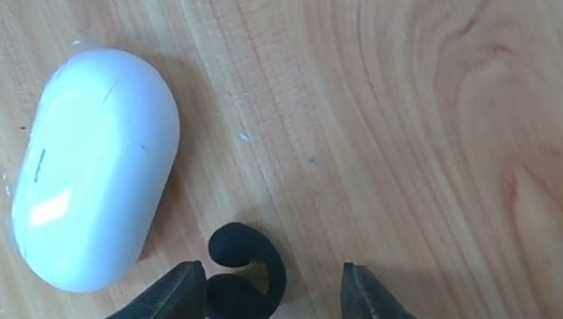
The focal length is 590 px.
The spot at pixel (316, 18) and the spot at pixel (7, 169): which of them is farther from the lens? The spot at pixel (7, 169)
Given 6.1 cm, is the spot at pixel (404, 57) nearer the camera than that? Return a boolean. False
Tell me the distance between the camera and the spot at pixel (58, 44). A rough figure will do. Roughly 18 cm
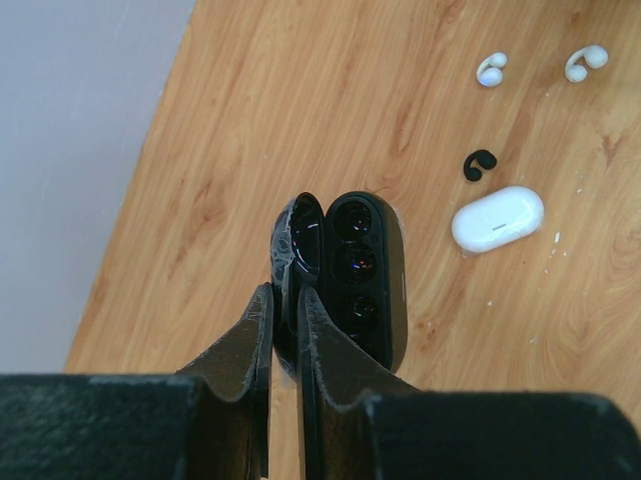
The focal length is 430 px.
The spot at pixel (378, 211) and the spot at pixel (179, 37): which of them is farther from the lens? The spot at pixel (179, 37)
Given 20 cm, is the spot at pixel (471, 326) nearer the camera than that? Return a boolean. False
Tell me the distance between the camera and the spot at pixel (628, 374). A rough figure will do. Roughly 31 cm
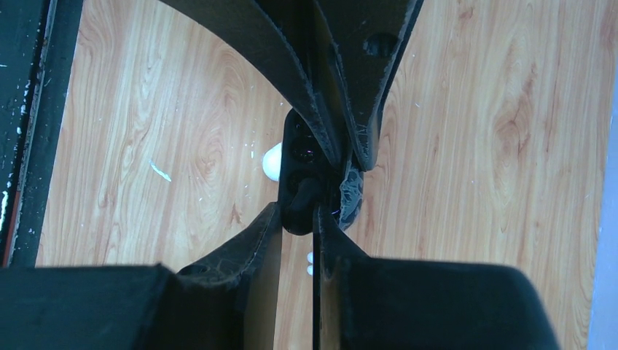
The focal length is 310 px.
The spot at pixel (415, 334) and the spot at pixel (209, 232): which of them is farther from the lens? The spot at pixel (209, 232)
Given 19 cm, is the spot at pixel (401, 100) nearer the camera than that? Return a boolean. False
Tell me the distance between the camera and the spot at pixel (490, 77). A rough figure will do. Roughly 42 cm
